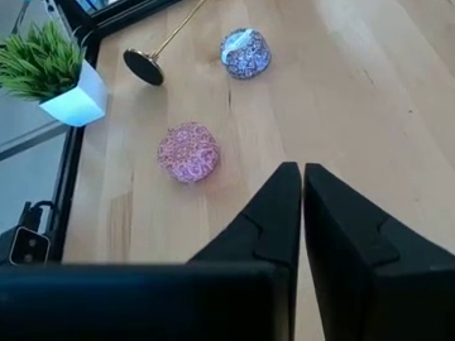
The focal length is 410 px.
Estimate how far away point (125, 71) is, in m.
0.65
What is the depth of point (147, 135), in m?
0.54
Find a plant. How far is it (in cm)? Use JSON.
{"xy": [38, 61], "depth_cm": 51.7}
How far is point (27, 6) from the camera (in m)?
3.30
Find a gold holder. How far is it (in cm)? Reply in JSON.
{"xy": [139, 61], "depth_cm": 56.4}
